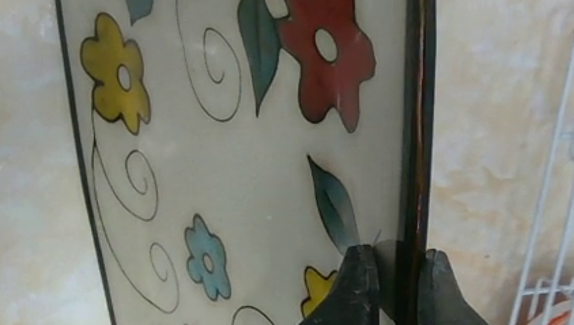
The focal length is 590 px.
depth check: the point at (45, 83) beyond the point at (200, 200)?
A) No
B) Yes
B)
How far does the point at (388, 38) lie from the point of view of this shot?
A) 8 centimeters
B) 12 centimeters
B)
ok so the point at (514, 234) and the point at (67, 120), which one is further away from the camera in this shot
A) the point at (67, 120)
B) the point at (514, 234)
B)
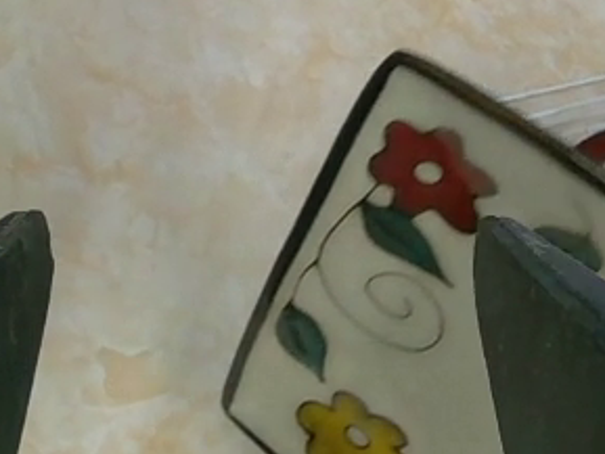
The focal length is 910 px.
depth check: the point at (178, 109) beyond the point at (583, 197)?
A) No
B) Yes
B)
How far does the point at (17, 285) lie from the point of view of this shot?
A) 6 centimeters
B) 13 centimeters
C) 2 centimeters
D) 3 centimeters
B)
ok so the point at (536, 400) and the point at (340, 312), which one is further away from the camera in this shot
A) the point at (536, 400)
B) the point at (340, 312)
B)
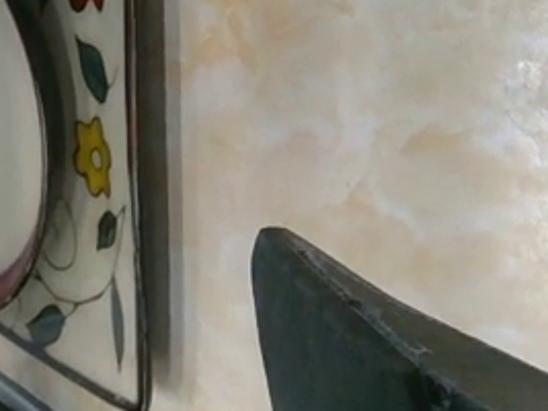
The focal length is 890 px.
depth check: the point at (29, 111) beyond the point at (253, 17)?
A) No
B) Yes
B)
How far does the point at (456, 35) lie from the point of view of this shot?
A) 14 centimeters
B) 25 centimeters
B)
ok so the point at (177, 317) and the point at (475, 399), which one is further away from the camera in this shot
A) the point at (177, 317)
B) the point at (475, 399)
A)
